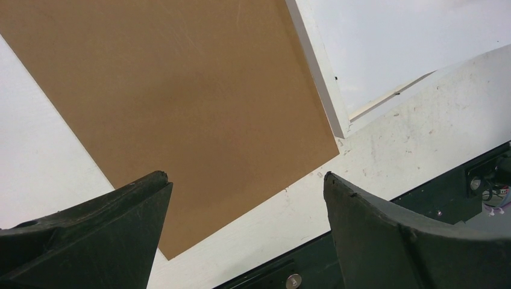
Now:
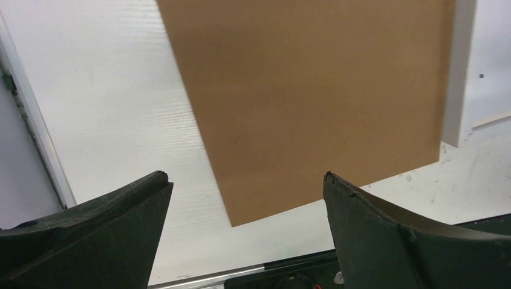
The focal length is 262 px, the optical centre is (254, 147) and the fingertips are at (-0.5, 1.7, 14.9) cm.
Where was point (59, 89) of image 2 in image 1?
out of view
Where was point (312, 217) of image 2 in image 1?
[244, 232]
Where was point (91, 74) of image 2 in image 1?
out of view
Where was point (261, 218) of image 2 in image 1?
[193, 245]
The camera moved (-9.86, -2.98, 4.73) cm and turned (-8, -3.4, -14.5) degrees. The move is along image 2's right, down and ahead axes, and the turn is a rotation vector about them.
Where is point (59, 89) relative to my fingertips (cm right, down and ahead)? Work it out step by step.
In image 1: out of view, so can't triangulate
Depth ≈ 24.0 cm
Right of the camera ≈ -18.1 cm
Down from the camera ≈ -5.4 cm
Offset = (right, down, depth) - fingertips = (-18.1, -5.4, 24.0) - (-0.5, 1.7, 14.9) = (-17.6, -7.1, 9.1) cm
Between the fingers? no
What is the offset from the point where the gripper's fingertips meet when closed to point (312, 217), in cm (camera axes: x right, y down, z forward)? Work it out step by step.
In image 1: (244, 232)
Lens distortion: small
Corrected for the turn = (244, 232) rotated by (8, 3.4, 14.5) degrees = (244, 190)
Parallax in x = 244 - 312 = -68 px
Pixels from centre = 244 - 254 = -10 px
Depth = (focal length × move right - pixels from centre × move ahead) / parallax = (262 × (-9.86) - (-10) × 4.73) / (-68) = (-2583.32 - (-47.3)) / (-68) = -2536.02 / (-68) = 37.3 cm
Right of the camera = (x - centre x) × depth / focal length = (312 - 254) × 37.3 / 262 = 8.3 cm
Down from the camera = (y - centre y) × depth / focal length = (217 - 147) × 37.3 / 262 = 10.0 cm
Offset = (right, down, depth) - fingertips = (8.3, 10.0, 37.3) - (-0.5, 1.7, 14.9) = (8.8, 8.3, 22.4) cm
Between the fingers? no
